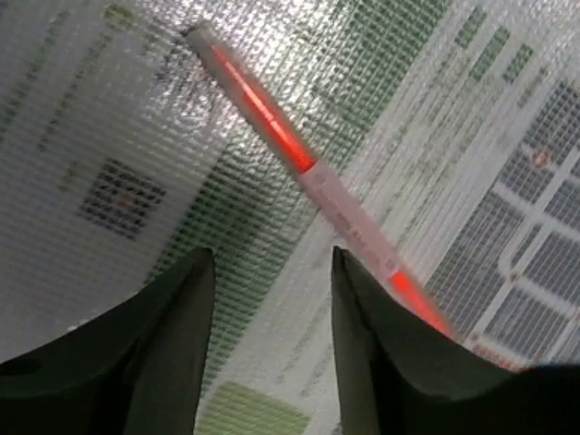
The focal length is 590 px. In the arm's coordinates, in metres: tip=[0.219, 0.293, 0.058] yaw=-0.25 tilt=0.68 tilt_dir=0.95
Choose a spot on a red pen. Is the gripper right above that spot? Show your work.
Red pen: at (310, 165)
Going straight down, the gripper lands at: (239, 215)
Error right in the image: about 0.023 m
Error up in the image: about 0.016 m
Image right, in the arm's axes = (cos(yaw), sin(yaw)) = (cos(-0.25), sin(-0.25)) = (0.969, -0.247)
Image up, in the arm's axes = (-sin(yaw), cos(yaw)) = (0.247, 0.969)
Move = error right * image right + error up * image up = 0.023 * (0.969, -0.247) + 0.016 * (0.247, 0.969) = (0.026, 0.010) m
New position = tip + move = (0.219, 0.293) + (0.026, 0.010) = (0.245, 0.303) m
Length of the move = sqrt(0.026^2 + 0.010^2) = 0.028 m
Lined up (within 0.02 m)? 0.028 >= 0.02, so no
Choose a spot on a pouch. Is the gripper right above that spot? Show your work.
Pouch: at (87, 96)
Going straight down, the gripper lands at: (239, 215)
Error right in the image: about -0.043 m
Error up in the image: about 0.039 m
Image right, in the arm's axes = (cos(yaw), sin(yaw)) = (cos(-0.25), sin(-0.25)) = (0.969, -0.247)
Image up, in the arm's axes = (-sin(yaw), cos(yaw)) = (0.247, 0.969)
Move = error right * image right + error up * image up = -0.043 * (0.969, -0.247) + 0.039 * (0.247, 0.969) = (-0.032, 0.048) m
New position = tip + move = (0.219, 0.293) + (-0.032, 0.048) = (0.187, 0.341) m
Length of the move = sqrt((-0.032)^2 + 0.048^2) = 0.058 m
Lined up (within 0.02 m)? 0.058 >= 0.02, so no
